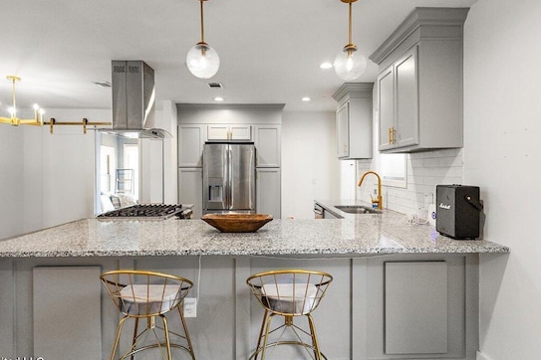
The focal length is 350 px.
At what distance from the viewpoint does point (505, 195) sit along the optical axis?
2.00m

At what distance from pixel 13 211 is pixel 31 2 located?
4.48 metres

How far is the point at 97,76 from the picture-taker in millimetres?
3875

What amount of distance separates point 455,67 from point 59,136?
19.6 feet

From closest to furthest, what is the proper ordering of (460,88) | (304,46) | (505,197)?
(505,197), (460,88), (304,46)

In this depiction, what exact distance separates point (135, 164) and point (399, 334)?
13.0ft

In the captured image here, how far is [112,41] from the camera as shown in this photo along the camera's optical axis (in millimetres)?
2849

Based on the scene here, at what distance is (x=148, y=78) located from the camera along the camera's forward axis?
140 inches

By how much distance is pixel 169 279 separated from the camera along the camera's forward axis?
2193 millimetres

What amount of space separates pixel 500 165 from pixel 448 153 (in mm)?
613

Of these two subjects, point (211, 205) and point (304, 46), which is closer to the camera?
point (304, 46)

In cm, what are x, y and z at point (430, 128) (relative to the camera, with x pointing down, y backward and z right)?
(-36, -243, 114)

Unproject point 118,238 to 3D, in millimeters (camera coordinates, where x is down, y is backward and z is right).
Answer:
(379, -2295, -995)

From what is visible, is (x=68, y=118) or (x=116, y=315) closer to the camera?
(x=116, y=315)

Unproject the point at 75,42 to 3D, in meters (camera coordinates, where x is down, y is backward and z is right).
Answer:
(-1.15, -2.87, -1.62)

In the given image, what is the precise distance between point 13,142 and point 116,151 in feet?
8.23

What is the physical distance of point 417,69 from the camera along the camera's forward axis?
2.42 metres

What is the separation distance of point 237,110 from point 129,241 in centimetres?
368

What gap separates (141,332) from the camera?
208 cm

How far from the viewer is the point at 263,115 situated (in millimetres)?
5548

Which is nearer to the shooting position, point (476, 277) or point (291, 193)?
point (476, 277)

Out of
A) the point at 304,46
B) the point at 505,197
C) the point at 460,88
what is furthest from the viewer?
the point at 304,46

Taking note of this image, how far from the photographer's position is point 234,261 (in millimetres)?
2215
